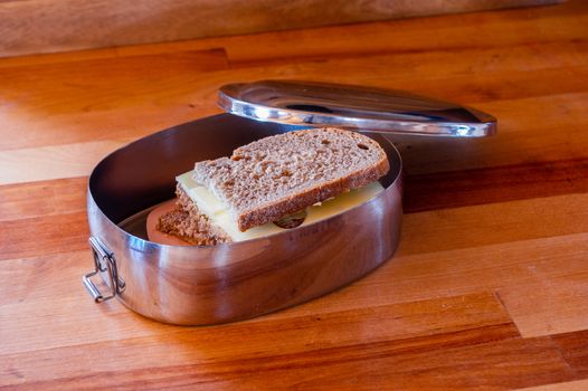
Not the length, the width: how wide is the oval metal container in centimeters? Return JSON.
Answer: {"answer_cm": 10.5}
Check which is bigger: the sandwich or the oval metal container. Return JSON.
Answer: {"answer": "oval metal container"}
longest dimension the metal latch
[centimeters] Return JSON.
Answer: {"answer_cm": 3.2}
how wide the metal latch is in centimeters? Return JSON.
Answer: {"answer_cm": 1.8}
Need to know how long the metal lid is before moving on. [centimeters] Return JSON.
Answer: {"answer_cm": 15.2}
